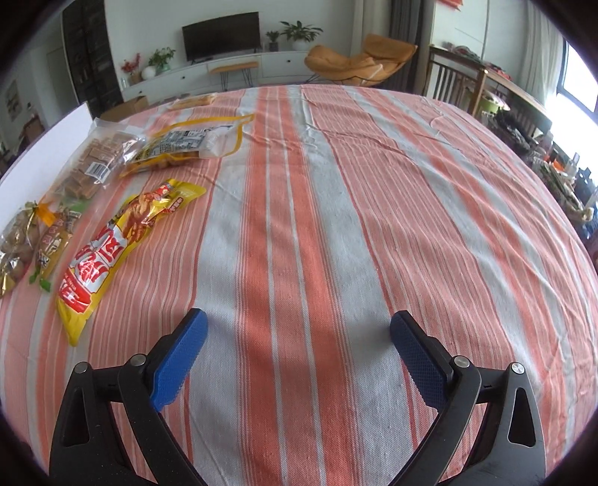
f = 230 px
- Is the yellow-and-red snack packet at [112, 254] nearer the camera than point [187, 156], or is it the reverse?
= yellow-and-red snack packet at [112, 254]
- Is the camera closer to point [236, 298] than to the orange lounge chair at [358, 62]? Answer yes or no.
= Yes.
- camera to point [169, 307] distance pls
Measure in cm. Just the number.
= 11.7
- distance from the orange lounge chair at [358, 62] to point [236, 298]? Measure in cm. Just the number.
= 176.2
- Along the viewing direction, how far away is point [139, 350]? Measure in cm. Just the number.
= 10.0
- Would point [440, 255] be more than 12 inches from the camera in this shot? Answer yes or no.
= No.
